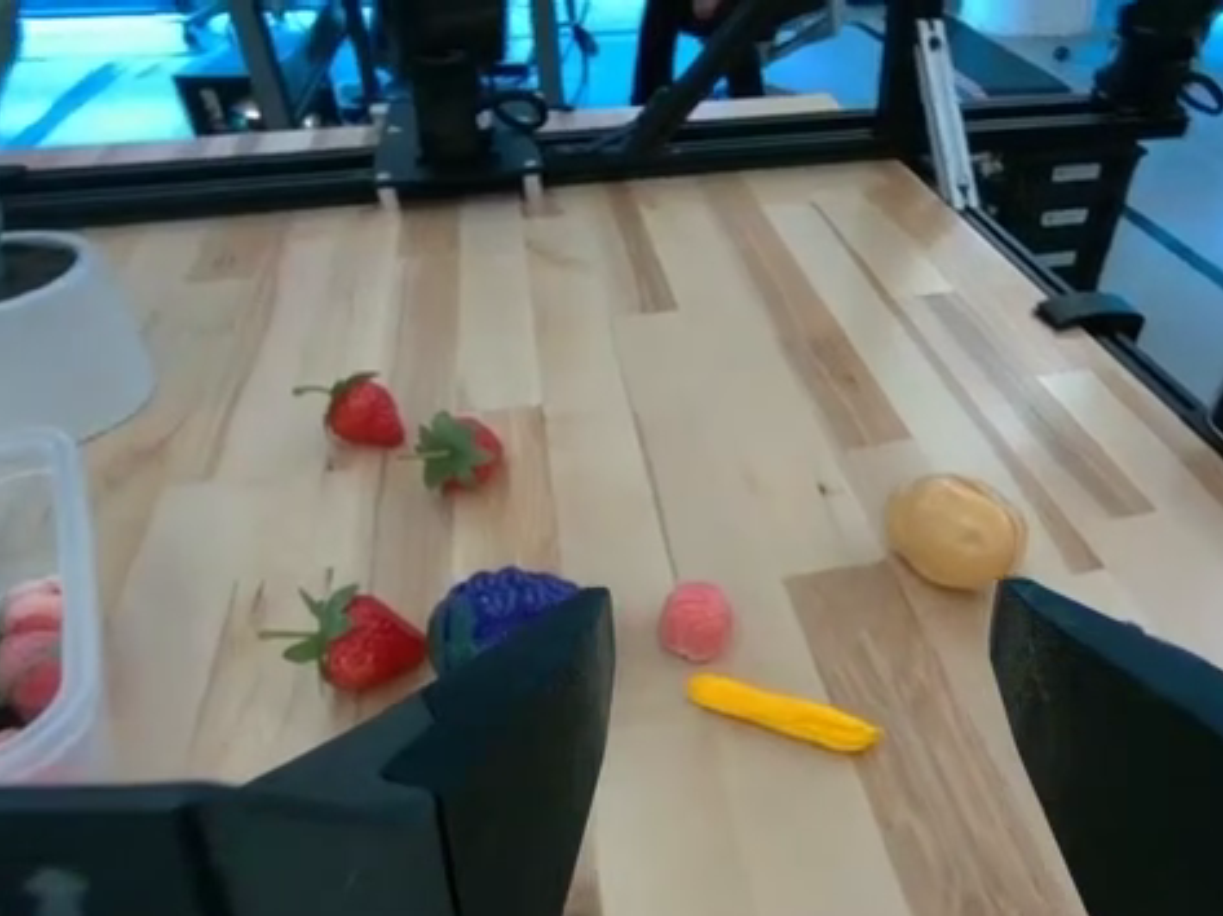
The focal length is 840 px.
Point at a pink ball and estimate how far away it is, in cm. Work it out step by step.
Pixel: (694, 609)
Edge pixels: (696, 583), (696, 661)
Size in pixels = 661 − 583 = 78 px
Physical size ≈ 2.8 cm
Depth = focal length × physical size ÷ size in pixels = 840 × 2.8 ÷ 78 = 30.2 cm
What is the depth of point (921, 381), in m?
0.46
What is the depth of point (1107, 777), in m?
0.08
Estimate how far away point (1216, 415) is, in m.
0.41
